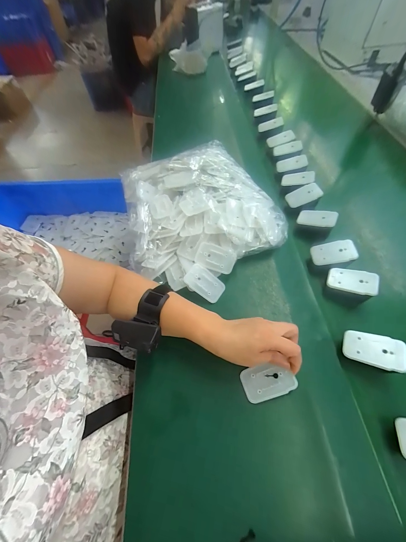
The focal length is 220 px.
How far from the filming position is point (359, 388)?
1.006 feet

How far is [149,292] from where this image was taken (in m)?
0.320

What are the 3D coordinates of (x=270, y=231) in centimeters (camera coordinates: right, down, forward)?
(12.2, -7.0, 39.5)

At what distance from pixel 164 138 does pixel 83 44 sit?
109.4 cm

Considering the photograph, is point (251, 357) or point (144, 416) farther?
point (144, 416)

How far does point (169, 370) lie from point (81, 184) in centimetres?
67.7

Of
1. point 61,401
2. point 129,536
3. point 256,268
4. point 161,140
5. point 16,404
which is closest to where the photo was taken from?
point 16,404

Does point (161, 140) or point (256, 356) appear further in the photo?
point (161, 140)

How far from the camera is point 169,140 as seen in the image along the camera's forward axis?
1113 millimetres

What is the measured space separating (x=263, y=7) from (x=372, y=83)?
666 mm

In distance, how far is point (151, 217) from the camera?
42.4cm

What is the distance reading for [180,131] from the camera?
1034 millimetres

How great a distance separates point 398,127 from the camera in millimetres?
558

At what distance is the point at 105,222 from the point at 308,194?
60.7 centimetres

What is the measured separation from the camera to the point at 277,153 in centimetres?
56.1

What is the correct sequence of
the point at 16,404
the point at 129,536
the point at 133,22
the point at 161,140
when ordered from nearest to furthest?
1. the point at 16,404
2. the point at 129,536
3. the point at 133,22
4. the point at 161,140

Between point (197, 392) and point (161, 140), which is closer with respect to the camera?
point (197, 392)

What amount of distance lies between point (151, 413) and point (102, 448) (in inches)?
2.89

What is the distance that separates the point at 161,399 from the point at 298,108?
1.121 meters

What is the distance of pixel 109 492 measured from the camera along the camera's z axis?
0.288 metres

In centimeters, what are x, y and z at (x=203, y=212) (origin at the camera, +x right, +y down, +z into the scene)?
(0.0, -10.9, 41.0)

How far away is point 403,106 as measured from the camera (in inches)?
21.26

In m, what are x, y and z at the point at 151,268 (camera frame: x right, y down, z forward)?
(-0.095, -0.004, 0.401)
